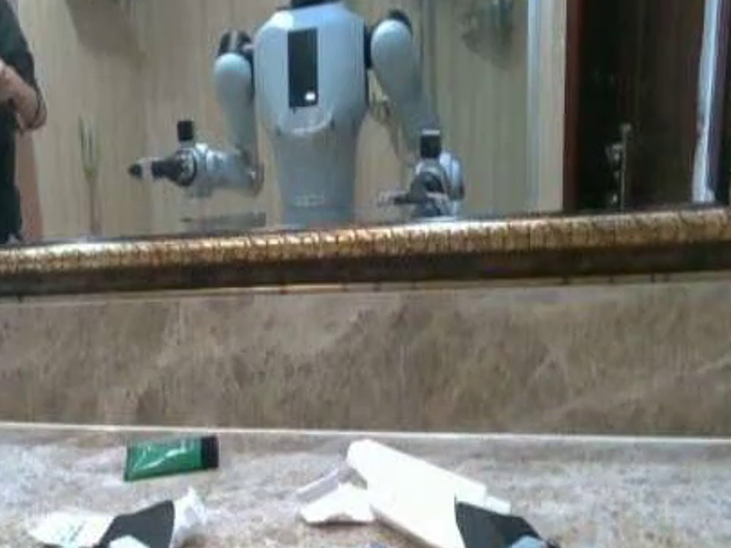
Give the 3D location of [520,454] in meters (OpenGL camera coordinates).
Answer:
(0.150, -0.135, -0.597)

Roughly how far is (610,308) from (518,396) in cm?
10.4

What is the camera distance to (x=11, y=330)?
0.643m

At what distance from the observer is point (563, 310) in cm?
58.8

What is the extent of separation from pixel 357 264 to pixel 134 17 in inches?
84.64

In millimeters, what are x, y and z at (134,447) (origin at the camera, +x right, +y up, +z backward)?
(-250, -141, -602)

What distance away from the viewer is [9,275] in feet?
2.050

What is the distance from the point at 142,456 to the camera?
1.959 feet

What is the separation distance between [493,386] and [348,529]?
0.604 feet

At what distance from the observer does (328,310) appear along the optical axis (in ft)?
1.975

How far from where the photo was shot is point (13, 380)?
660 millimetres

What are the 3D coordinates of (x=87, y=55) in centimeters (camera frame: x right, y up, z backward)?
(-112.1, 66.5, -228.2)

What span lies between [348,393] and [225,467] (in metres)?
0.144

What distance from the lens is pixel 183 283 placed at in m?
0.612

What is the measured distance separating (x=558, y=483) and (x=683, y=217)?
0.701 feet

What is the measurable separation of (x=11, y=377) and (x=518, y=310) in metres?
0.583

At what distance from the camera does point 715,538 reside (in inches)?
19.14

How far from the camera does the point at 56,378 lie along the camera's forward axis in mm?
660
